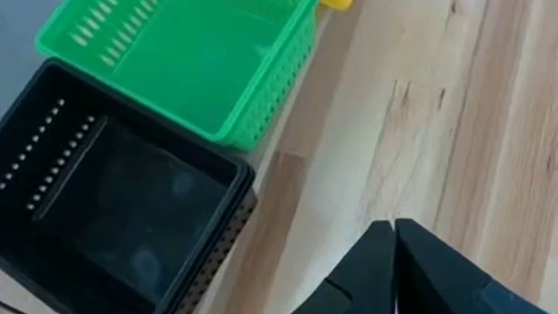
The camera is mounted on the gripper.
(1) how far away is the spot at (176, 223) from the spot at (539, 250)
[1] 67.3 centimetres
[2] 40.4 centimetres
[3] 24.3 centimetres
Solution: 3
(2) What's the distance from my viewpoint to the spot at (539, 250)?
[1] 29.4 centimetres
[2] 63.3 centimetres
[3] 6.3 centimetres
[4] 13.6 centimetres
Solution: 1
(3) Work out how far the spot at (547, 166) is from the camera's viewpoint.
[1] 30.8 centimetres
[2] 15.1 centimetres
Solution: 1
